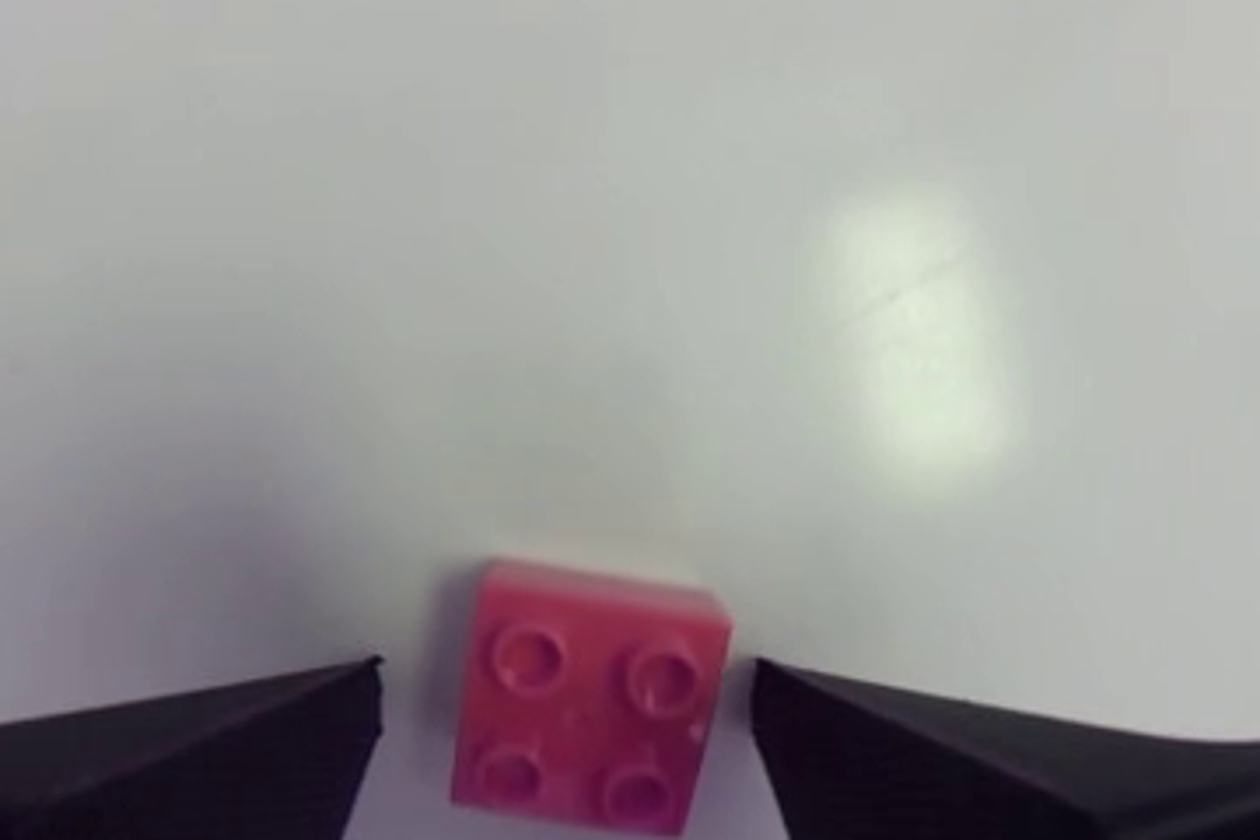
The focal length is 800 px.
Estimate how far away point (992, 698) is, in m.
0.115
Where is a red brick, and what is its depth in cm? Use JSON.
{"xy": [593, 698], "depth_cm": 9.8}
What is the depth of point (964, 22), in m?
0.109
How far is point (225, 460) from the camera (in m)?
0.115
